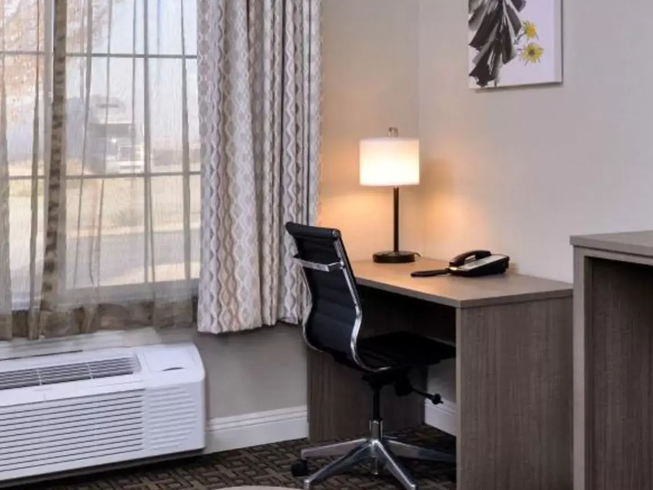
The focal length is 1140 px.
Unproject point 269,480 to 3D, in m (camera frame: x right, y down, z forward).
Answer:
(-0.21, 0.88, 4.28)

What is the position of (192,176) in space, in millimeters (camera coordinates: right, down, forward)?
(-518, -266, 4579)

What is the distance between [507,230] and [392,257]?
1.73 feet

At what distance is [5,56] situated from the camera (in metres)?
4.25

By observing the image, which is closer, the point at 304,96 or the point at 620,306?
the point at 620,306

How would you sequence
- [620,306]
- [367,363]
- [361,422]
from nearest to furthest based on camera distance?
[620,306], [367,363], [361,422]

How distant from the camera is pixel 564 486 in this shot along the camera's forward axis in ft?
12.9

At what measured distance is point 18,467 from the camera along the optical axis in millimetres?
4172

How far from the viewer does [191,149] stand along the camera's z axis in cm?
456

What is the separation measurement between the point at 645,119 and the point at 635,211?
0.31 metres

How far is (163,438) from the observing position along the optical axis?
4.40 meters

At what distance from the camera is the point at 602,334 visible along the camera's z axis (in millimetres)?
3206

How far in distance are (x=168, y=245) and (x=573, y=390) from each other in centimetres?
174

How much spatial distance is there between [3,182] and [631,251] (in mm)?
2371

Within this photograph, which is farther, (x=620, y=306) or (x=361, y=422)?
(x=361, y=422)

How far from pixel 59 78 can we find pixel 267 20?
831 millimetres

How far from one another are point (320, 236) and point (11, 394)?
1252 mm

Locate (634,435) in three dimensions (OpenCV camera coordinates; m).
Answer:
(0.91, 0.57, 3.30)

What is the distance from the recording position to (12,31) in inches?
168

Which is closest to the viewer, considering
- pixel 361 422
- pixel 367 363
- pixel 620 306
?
pixel 620 306

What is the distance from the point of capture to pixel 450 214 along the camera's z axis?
4.87 m

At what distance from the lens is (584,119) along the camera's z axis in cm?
401

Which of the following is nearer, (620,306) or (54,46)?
(620,306)
